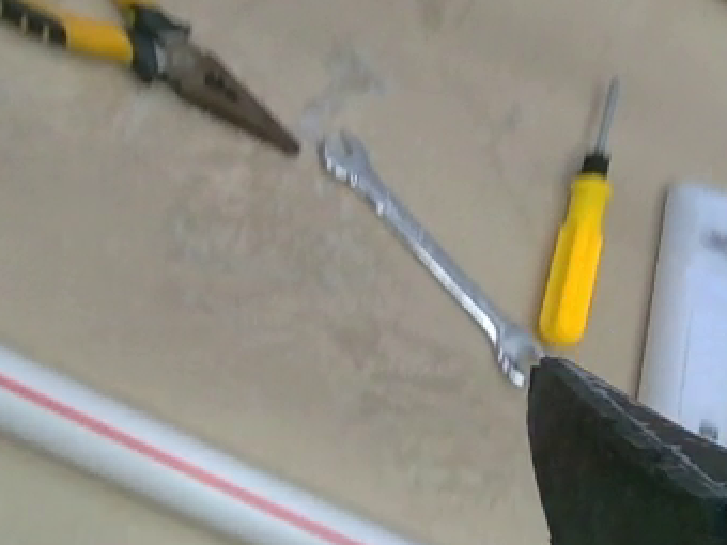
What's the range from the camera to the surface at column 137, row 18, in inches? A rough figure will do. 14 inches
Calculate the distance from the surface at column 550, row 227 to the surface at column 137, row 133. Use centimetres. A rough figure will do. 19 centimetres
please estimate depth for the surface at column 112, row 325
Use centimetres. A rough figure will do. 33 centimetres
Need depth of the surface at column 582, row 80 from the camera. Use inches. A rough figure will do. 18 inches
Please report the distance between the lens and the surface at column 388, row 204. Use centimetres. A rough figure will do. 40 centimetres
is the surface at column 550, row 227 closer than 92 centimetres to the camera Yes
